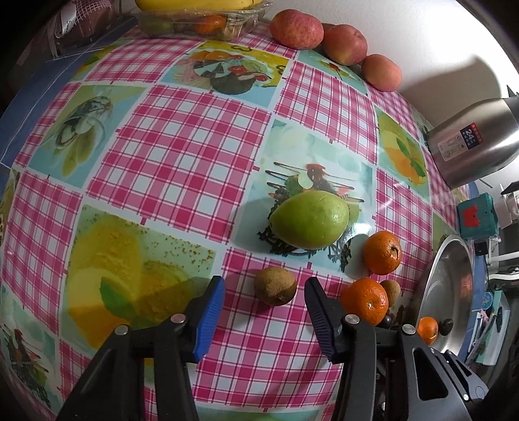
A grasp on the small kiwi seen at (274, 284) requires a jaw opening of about three centimetres.
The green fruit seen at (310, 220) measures four centimetres across.
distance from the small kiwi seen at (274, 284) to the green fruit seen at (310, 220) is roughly four centimetres
